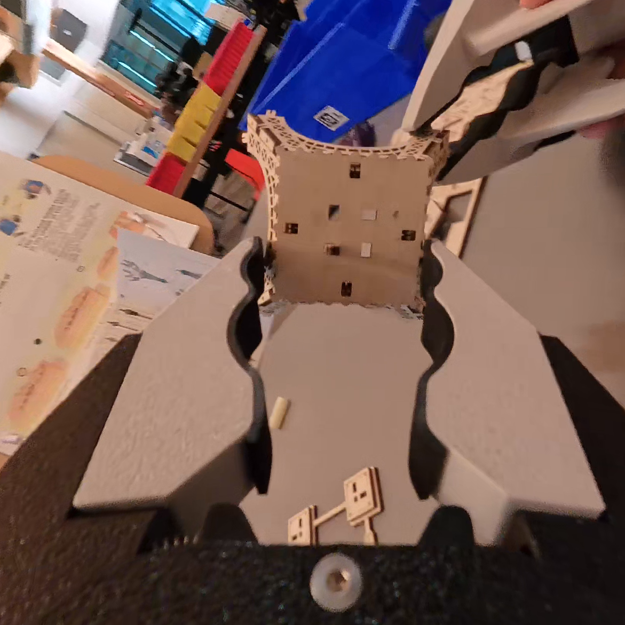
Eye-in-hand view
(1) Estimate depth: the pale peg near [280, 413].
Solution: 0.369 metres
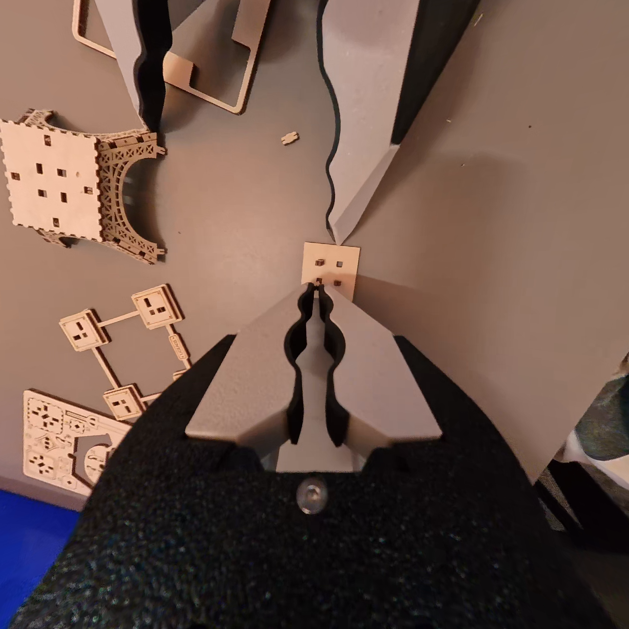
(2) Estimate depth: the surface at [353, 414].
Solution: 0.069 metres
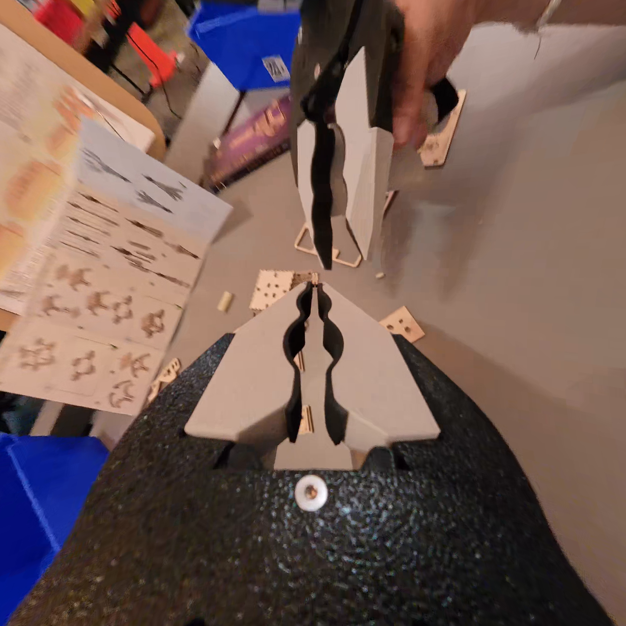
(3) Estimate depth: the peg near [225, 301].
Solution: 0.345 metres
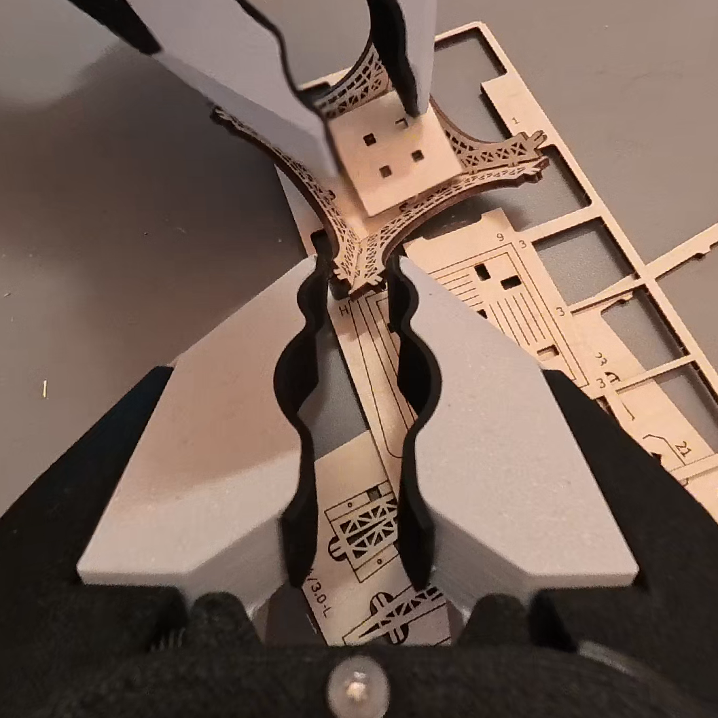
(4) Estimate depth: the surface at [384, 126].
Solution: 0.160 metres
